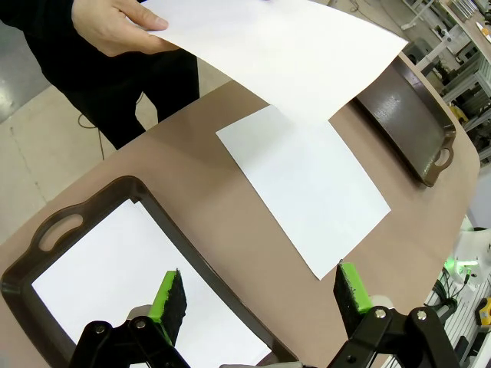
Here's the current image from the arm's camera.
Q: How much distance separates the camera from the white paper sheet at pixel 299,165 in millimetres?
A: 472 millimetres
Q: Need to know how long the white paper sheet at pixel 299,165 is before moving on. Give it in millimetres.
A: 296 millimetres
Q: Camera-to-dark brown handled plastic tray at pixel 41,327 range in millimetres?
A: 287 millimetres
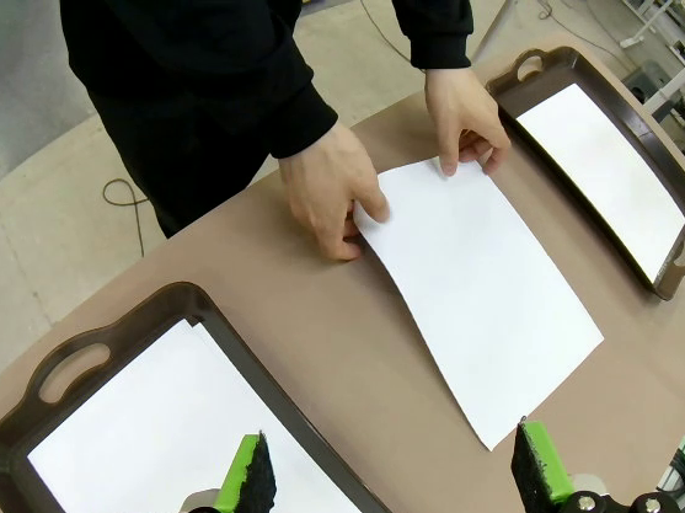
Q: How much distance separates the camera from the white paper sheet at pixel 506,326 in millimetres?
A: 465 millimetres
